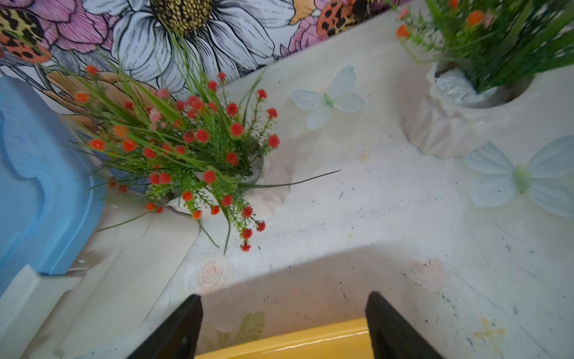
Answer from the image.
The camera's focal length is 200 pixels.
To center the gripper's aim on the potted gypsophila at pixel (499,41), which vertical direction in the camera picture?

Up.

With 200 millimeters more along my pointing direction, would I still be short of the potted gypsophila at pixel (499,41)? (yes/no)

No.

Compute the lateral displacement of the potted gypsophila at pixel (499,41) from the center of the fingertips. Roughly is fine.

Right: 166 millimeters.

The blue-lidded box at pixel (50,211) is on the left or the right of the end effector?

Left.

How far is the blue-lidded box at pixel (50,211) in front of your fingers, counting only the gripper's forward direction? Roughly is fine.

Approximately 83 millimeters.

